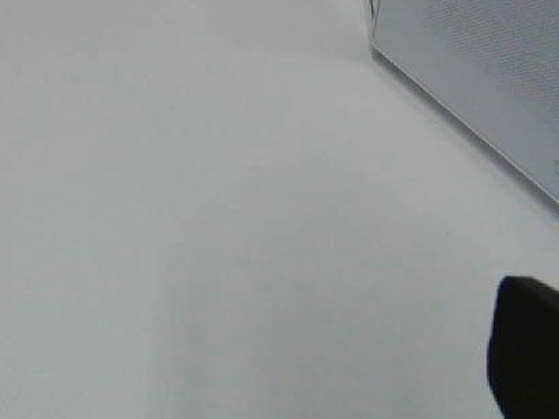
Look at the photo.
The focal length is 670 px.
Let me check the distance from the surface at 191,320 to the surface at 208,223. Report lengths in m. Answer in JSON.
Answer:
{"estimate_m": 0.068}
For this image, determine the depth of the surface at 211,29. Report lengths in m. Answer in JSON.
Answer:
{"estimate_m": 0.549}
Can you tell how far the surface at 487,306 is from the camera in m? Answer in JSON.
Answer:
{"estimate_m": 0.402}
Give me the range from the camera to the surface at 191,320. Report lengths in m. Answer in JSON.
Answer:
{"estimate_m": 0.390}
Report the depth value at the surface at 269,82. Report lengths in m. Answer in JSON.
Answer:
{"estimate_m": 0.512}
